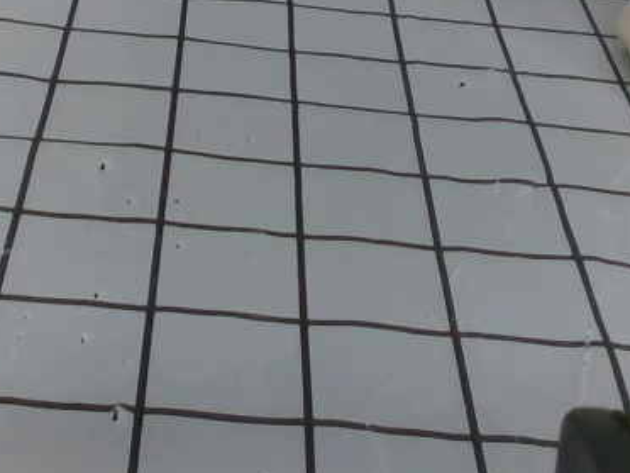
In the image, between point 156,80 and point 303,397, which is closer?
point 303,397

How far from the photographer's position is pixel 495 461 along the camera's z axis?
39.1cm

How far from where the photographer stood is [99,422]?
1.233ft

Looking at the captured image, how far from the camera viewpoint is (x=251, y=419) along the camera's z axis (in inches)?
15.27

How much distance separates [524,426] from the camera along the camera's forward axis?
0.406 m

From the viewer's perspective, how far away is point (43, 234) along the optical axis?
1.465 feet

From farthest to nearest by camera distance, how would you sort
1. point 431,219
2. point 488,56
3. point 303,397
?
point 488,56, point 431,219, point 303,397

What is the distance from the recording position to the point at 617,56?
634 mm

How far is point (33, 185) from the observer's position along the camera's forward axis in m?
0.470

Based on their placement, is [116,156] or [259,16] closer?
[116,156]

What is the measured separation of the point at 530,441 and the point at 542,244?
0.393ft

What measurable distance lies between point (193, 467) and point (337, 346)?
0.277 ft

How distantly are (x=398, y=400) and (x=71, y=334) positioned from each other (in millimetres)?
132

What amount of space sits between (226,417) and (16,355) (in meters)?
0.086

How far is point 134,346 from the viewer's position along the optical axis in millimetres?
406

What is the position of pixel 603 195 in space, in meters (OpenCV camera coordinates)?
(0.144, -0.021, 0.527)

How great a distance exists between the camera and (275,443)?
38.1cm

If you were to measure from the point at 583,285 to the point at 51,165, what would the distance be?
25.3cm

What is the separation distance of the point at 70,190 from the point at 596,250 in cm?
24.9

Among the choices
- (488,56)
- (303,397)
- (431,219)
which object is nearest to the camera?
(303,397)

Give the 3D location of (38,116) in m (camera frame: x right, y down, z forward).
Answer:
(-0.140, -0.061, 0.510)

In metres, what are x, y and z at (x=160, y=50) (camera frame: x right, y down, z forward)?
(-0.088, -0.106, 0.573)
